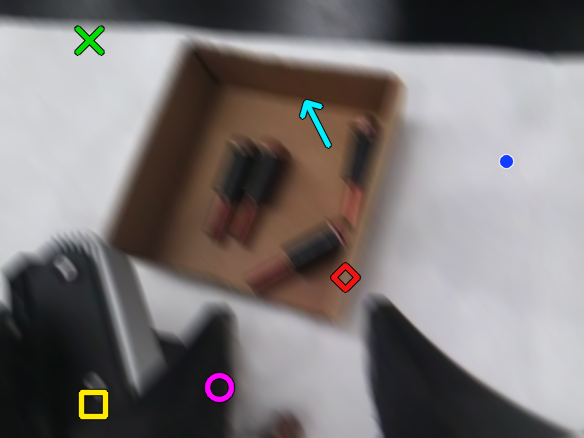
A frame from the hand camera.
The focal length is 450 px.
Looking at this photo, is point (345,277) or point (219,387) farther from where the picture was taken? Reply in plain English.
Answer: Point (345,277) is deeper.
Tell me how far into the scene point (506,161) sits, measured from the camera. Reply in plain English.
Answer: 318 mm.
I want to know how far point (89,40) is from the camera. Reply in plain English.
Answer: It's about 403 mm away.
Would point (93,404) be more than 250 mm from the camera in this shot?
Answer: No
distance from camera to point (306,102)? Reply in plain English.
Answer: Somewhere near 351 mm.
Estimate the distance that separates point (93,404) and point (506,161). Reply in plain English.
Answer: About 290 mm, straight-line.
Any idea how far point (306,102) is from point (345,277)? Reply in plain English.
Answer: Straight line: 154 mm.
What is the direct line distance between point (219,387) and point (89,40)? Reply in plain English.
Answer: About 392 mm apart.
